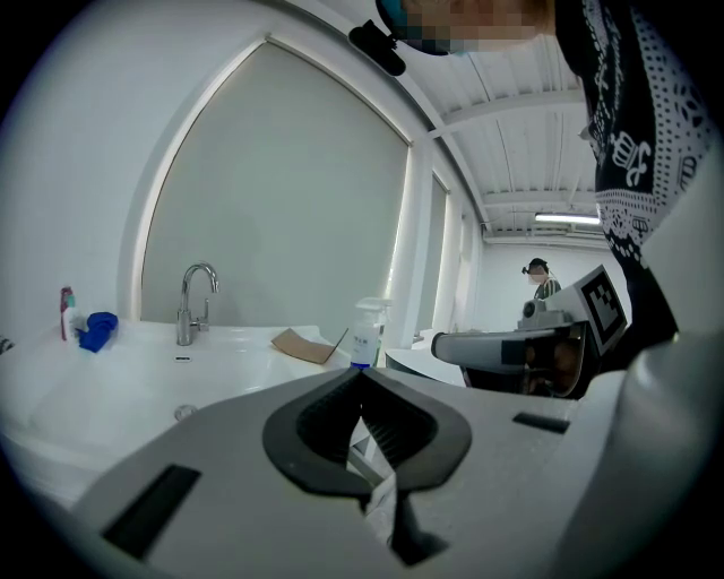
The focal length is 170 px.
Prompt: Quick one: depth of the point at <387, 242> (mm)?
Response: approx. 1432 millimetres

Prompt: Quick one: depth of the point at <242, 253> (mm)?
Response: approx. 662 millimetres

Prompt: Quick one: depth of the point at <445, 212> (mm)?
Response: approx. 2310 millimetres

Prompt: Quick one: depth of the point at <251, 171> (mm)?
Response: approx. 633 millimetres

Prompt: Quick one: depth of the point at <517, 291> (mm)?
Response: approx. 2614 millimetres

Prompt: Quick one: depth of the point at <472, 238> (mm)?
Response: approx. 2654 millimetres

